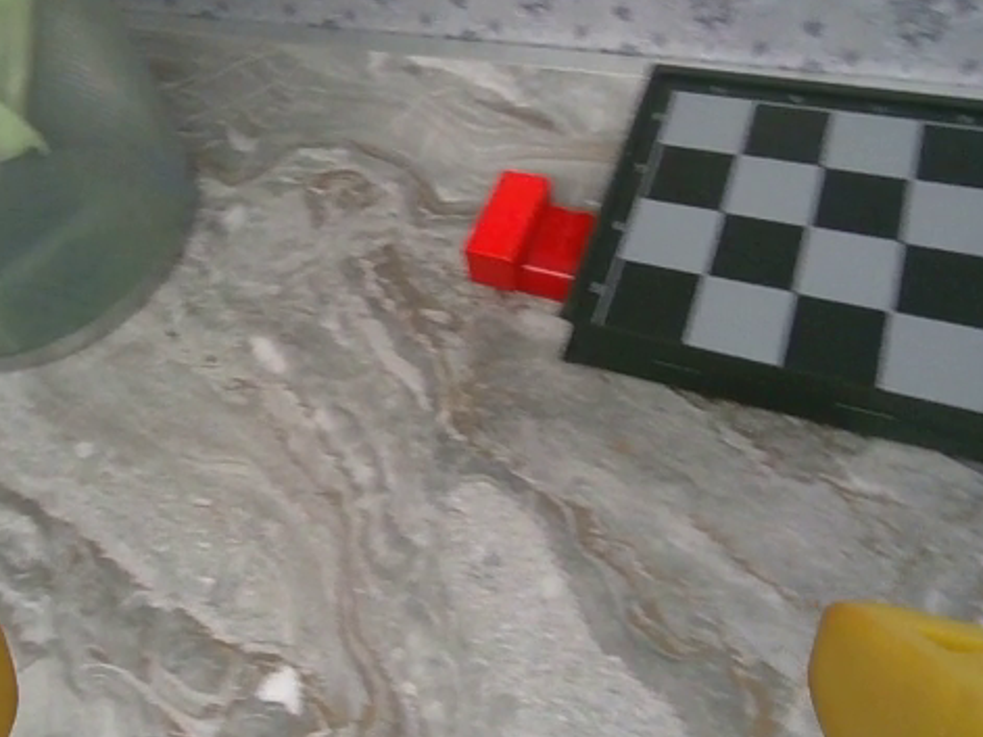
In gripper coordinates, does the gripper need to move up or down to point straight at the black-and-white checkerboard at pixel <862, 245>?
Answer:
down
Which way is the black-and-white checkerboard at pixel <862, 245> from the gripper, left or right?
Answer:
right
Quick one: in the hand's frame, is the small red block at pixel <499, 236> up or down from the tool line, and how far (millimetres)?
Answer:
63 mm down
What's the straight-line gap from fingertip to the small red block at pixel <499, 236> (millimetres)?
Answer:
356 mm
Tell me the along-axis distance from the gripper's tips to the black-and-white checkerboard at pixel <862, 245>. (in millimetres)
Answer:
287 mm
